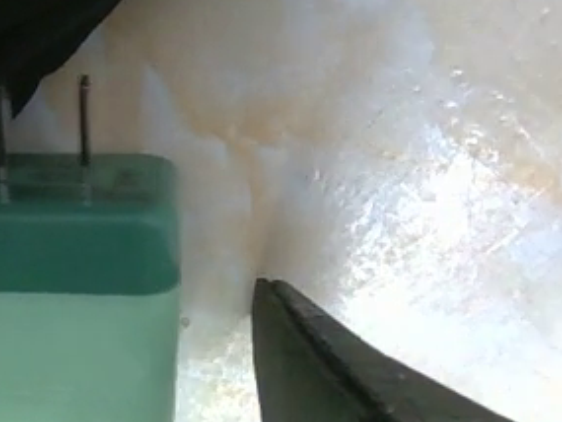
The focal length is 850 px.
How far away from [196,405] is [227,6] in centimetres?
7.5

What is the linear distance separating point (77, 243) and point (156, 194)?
0.051 ft

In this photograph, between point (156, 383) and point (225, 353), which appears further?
point (225, 353)

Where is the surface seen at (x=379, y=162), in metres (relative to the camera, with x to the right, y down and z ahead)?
(0.016, -0.008, 0.149)

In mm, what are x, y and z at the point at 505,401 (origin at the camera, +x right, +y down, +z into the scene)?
(40, 35, 169)

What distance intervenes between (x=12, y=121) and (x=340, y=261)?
6.2cm

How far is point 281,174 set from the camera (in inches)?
5.83

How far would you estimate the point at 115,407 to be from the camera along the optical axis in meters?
0.131

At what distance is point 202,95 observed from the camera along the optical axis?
14.1cm

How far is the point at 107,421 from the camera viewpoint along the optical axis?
0.434 ft

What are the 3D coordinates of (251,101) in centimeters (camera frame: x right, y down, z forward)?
(-0.5, -1.8, 14.3)

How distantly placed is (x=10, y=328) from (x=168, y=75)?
48 millimetres

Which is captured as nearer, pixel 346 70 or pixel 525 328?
pixel 346 70

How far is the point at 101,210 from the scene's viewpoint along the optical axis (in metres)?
0.119

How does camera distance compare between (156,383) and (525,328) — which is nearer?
(156,383)

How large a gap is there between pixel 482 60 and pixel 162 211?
0.058 m

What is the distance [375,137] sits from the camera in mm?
147

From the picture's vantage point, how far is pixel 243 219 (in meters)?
0.150

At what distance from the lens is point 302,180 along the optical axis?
5.86 inches

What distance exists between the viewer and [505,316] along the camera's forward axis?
163 millimetres

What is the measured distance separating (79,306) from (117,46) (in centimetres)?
4.3
